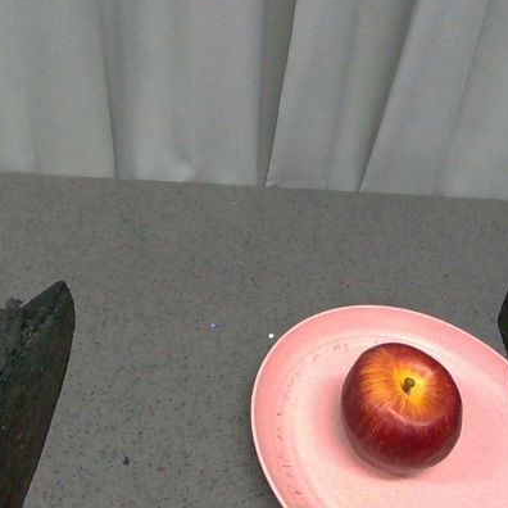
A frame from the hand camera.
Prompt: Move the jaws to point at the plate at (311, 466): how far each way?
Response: Slide 4.4 cm right and 27.1 cm down.

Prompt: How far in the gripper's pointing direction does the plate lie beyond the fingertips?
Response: Approximately 14.1 cm.

